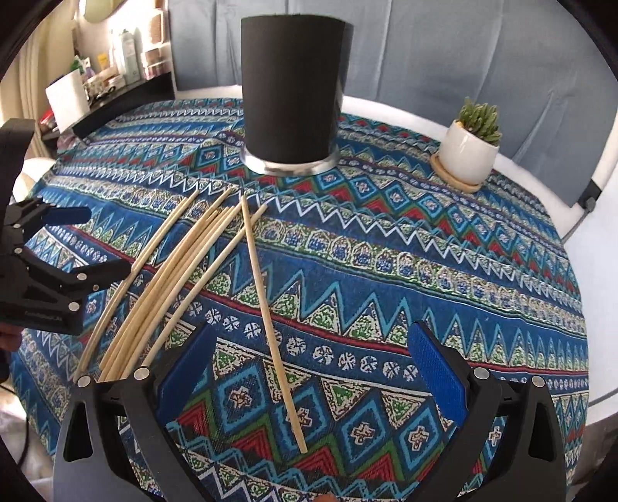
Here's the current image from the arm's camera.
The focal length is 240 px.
how far away is the patterned tabletop seen at (x=425, y=270) from the camera in this shot
I need it in m. No need to be exact. Leave out the unit. -> 0.18
I want to know how far the wooden chopsticks seen at (x=182, y=278) is from the camera. I need it in m. No need to be exact. Leave out the unit. -> 0.15
Farther one, pixel (x=470, y=202) or the upright black holder seen at (x=292, y=89)? -> pixel (x=470, y=202)
Am I right that pixel (x=353, y=180) is closer to the camera than pixel (x=285, y=354), or not? Reply YES or NO. -> NO.
For this image, is the camera closer to pixel (x=374, y=350) or not, when compared with pixel (x=372, y=98)? Reply YES or NO. -> YES.
How far are the wooden chopsticks seen at (x=182, y=278) and the upright black holder seen at (x=292, y=89) from each other, in m? No need to be exact. Leave out the unit. -> 0.18
